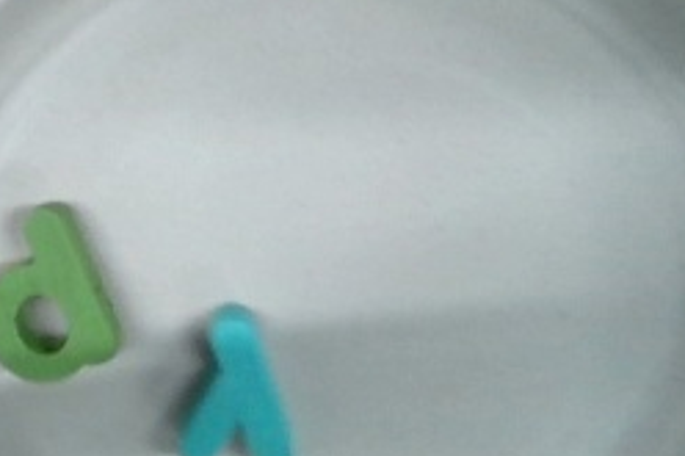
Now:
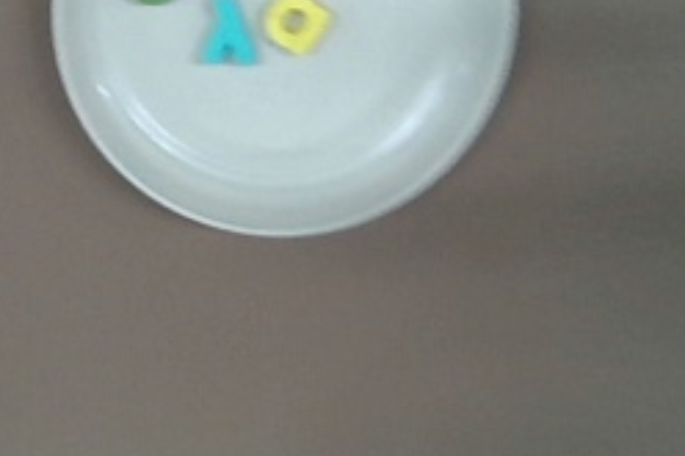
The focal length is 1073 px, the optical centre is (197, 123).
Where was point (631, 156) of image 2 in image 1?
out of view
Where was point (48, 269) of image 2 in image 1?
out of view
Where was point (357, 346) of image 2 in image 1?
out of view
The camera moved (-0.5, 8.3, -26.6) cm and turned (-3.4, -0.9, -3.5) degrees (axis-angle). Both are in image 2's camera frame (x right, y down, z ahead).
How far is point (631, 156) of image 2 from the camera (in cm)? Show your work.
Match in image 1: out of view, so can't triangulate
Depth by eye ≈ 50.3 cm
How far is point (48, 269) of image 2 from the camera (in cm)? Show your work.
Match in image 1: out of view, so can't triangulate
Depth by eye ≈ 52.3 cm
